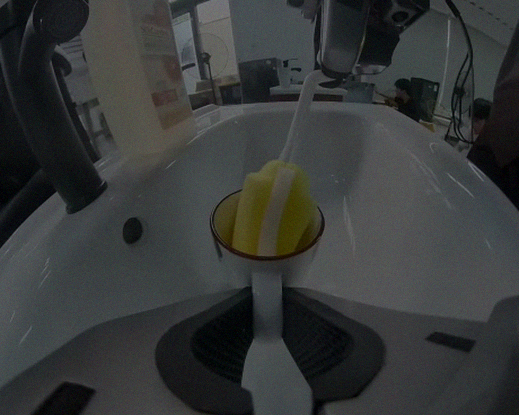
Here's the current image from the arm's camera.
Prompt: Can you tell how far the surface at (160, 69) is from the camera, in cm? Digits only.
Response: 13.6

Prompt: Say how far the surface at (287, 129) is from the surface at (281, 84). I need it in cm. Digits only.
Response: 86.9

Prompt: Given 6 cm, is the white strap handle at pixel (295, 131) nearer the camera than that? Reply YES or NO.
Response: NO

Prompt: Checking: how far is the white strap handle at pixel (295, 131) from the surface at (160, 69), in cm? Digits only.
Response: 16.2

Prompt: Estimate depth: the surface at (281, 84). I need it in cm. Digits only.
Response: 89.5

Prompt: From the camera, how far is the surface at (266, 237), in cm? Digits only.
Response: 10.6

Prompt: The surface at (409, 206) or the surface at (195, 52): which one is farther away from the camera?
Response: surface at (195, 52)

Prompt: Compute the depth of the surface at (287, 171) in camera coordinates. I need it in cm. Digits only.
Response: 10.4

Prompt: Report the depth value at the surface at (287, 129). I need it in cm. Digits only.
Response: 28.0

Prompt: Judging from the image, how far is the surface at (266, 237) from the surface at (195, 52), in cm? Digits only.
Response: 428.1

